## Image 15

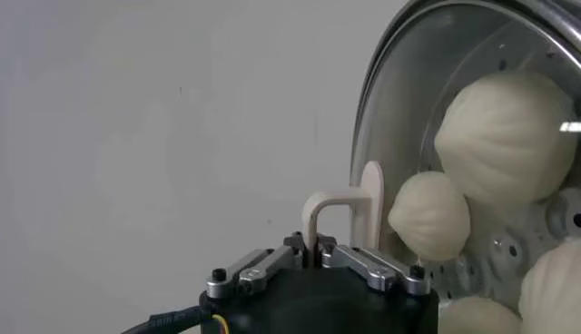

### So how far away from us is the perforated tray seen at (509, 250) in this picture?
7.9 inches

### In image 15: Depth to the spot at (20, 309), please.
21.1 inches

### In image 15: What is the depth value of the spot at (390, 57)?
9.5 inches

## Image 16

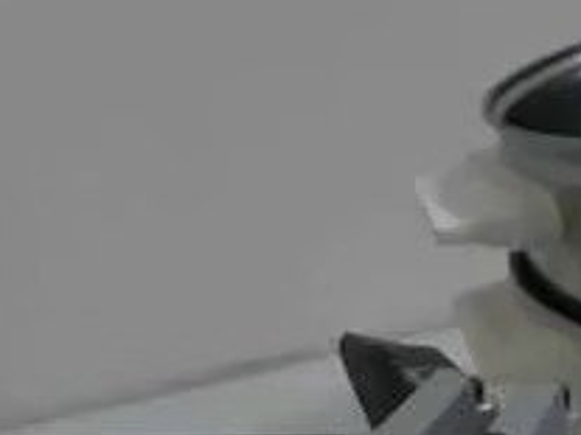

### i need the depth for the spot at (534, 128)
17.6 inches

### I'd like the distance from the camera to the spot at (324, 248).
29.7 inches

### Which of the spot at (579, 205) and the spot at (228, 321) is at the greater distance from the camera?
the spot at (228, 321)

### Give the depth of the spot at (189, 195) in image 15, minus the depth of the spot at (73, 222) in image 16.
-8.1 inches

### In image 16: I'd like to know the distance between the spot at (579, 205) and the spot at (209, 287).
17.1 inches

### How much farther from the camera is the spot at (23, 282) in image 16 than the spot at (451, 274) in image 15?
18.4 inches

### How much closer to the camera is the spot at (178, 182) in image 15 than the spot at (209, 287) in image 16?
9.4 inches

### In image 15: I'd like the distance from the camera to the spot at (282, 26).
18.4 inches

